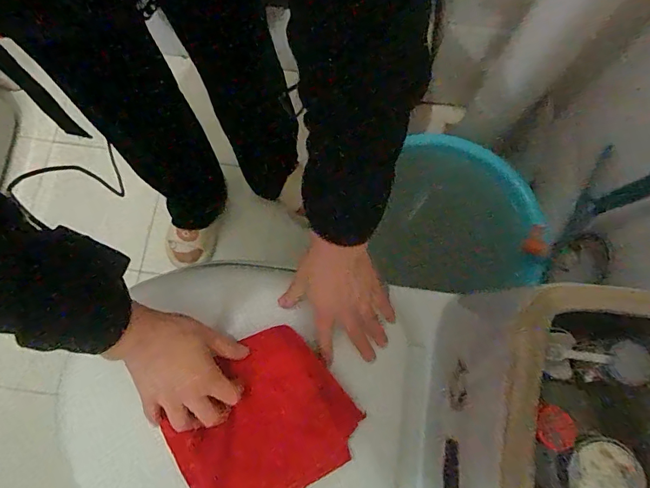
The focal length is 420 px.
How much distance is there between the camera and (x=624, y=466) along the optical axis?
0.366 metres

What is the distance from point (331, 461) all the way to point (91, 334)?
0.285 metres

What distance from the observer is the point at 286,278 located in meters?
0.580

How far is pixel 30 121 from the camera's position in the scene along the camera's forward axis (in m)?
1.077

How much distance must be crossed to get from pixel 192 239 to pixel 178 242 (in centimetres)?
3.5

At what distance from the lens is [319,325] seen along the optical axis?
500 millimetres

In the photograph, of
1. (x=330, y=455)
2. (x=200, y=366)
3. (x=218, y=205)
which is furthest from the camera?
(x=218, y=205)

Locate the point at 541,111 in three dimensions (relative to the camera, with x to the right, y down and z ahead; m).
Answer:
(0.419, -0.256, 0.817)

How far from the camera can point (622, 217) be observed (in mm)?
710

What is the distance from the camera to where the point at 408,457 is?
1.744 ft

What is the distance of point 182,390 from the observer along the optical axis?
425 mm

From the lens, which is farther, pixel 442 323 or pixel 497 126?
pixel 497 126

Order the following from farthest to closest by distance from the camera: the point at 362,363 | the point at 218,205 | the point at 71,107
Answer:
the point at 71,107
the point at 218,205
the point at 362,363

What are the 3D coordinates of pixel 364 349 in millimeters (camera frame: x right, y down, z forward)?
(49, 130, 518)

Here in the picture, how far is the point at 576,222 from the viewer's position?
791mm

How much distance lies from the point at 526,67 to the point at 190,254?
816 millimetres

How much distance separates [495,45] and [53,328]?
895mm

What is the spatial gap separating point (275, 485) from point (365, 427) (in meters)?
0.127

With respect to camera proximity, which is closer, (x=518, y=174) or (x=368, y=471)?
(x=368, y=471)

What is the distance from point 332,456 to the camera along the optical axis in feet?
1.554

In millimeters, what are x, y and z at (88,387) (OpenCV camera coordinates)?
(-284, 173, 508)

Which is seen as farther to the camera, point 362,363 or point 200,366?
point 362,363

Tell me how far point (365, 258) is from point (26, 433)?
39.40 inches
